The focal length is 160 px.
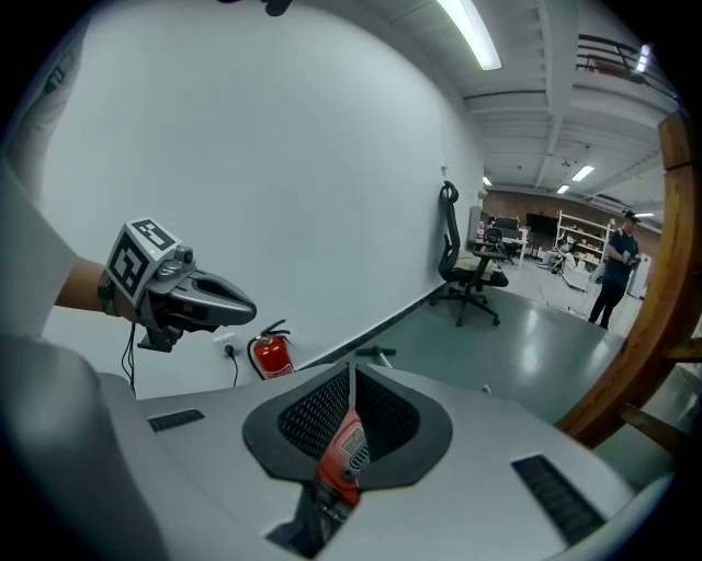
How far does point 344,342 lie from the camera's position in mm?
1007

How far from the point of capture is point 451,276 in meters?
1.264

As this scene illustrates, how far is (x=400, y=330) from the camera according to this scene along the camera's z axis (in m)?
1.259

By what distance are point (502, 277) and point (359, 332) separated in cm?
116.8

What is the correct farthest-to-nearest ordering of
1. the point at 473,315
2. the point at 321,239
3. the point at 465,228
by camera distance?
the point at 465,228, the point at 473,315, the point at 321,239

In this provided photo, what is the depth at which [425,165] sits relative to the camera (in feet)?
3.346

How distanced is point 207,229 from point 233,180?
0.598ft

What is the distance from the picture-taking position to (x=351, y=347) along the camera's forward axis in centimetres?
105.2

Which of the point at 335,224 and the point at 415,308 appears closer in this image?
the point at 335,224

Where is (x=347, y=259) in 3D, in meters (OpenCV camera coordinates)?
(-0.024, -0.117, 0.831)

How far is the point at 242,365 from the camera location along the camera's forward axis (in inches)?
23.86

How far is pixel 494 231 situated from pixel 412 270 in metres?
2.351

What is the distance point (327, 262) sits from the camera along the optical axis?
0.762 m

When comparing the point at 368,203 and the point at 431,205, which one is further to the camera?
the point at 431,205

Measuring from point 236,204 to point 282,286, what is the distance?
0.356 meters

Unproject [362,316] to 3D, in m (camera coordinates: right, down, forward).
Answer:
(0.068, 0.216, 1.039)

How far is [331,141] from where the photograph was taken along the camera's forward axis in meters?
0.584

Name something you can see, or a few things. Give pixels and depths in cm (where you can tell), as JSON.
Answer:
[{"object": "red vacuum", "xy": [341, 458]}, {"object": "office chair", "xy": [451, 240], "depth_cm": 120.4}]
